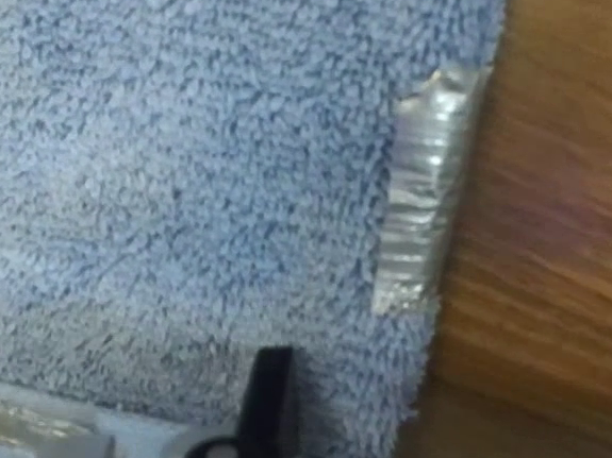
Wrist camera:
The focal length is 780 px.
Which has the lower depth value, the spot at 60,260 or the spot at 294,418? The spot at 294,418 is closer to the camera.
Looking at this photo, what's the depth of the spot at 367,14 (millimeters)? Its depth is about 158 mm.
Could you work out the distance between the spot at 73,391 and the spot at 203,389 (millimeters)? They're about 30 mm apart.
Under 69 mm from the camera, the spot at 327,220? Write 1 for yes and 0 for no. 0
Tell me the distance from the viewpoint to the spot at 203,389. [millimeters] It's roughly 172 mm from the lens.
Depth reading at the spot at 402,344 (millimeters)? Somewhere near 165 mm.
